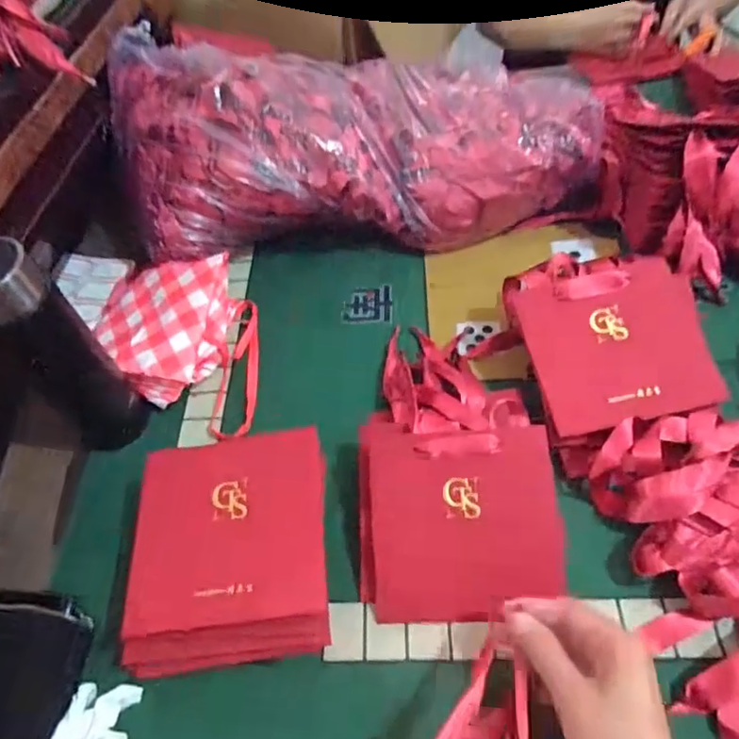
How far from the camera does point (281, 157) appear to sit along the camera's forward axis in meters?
0.584

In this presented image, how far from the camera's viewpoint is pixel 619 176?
2.080 feet

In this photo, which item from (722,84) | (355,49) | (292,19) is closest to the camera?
(722,84)

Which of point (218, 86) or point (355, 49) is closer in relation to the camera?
point (218, 86)

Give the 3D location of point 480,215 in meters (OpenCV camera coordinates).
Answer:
(0.118, -0.164, 0.618)

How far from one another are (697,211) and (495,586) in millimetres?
407

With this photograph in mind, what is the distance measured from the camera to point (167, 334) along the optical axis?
550mm

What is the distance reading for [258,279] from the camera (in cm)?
66.4

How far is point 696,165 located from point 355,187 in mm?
325

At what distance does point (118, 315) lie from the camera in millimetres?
602

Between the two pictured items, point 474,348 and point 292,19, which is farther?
point 292,19

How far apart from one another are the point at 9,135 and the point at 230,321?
248 millimetres

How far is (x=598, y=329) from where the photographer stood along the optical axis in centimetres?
50.5

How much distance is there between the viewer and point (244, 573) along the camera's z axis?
42.4 centimetres

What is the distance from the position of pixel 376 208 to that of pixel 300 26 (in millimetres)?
820

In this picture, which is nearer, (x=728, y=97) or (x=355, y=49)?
(x=728, y=97)

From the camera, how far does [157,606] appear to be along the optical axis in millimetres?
398

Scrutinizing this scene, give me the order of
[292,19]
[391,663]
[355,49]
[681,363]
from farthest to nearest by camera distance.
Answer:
[292,19] → [355,49] → [681,363] → [391,663]

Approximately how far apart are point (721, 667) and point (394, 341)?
0.360m

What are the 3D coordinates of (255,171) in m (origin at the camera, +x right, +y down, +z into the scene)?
(-0.115, -0.202, 0.590)

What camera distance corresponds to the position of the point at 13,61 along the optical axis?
483 millimetres

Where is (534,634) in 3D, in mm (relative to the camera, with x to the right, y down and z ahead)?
(104, 168, 367)

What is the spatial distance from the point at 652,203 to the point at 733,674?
42.0 cm
